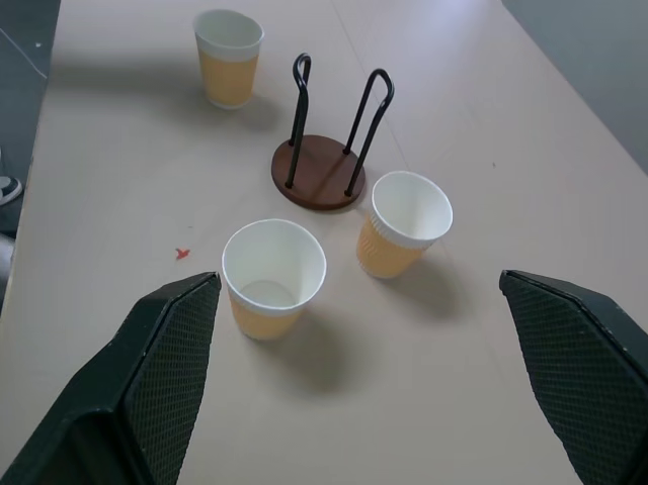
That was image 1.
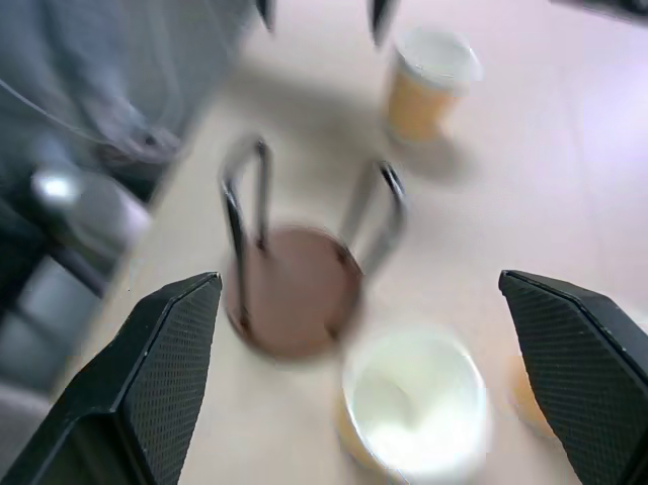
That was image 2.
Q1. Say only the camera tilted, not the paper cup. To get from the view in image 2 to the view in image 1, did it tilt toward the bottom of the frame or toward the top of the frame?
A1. toward the top of the frame

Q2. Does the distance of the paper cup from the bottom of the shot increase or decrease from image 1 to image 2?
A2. increase

